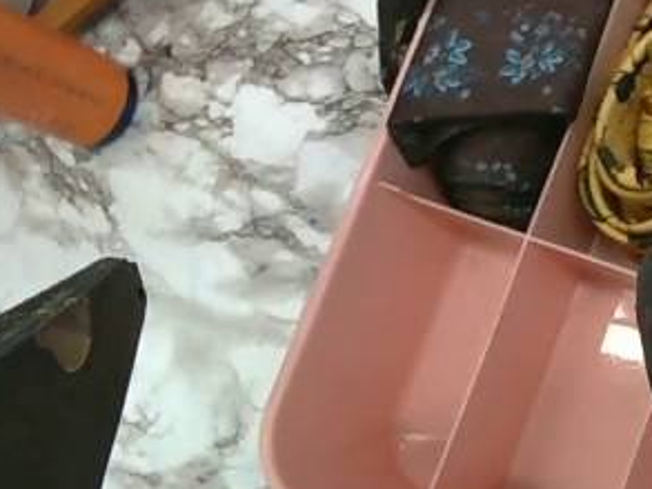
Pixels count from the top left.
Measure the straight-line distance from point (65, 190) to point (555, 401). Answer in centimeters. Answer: 32.7 cm.
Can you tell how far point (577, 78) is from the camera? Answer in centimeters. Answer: 28.6 cm.
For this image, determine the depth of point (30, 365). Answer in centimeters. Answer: 11.3 cm.
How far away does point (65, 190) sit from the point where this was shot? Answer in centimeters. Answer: 53.9 cm.
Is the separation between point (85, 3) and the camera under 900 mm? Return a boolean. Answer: True
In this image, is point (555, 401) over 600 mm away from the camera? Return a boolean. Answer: False
